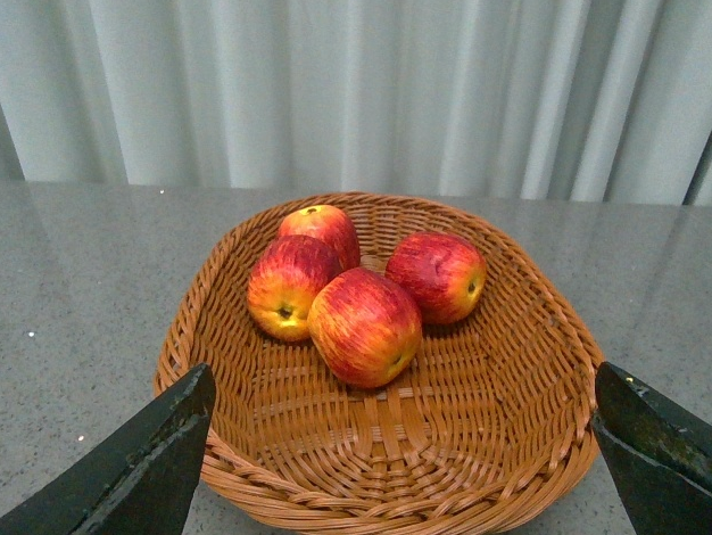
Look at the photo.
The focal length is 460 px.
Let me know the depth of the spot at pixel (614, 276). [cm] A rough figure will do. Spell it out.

Forty-six centimetres.

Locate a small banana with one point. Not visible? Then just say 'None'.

None

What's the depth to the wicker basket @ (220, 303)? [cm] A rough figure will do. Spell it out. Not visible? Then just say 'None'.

Thirty-one centimetres.

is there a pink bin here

No.

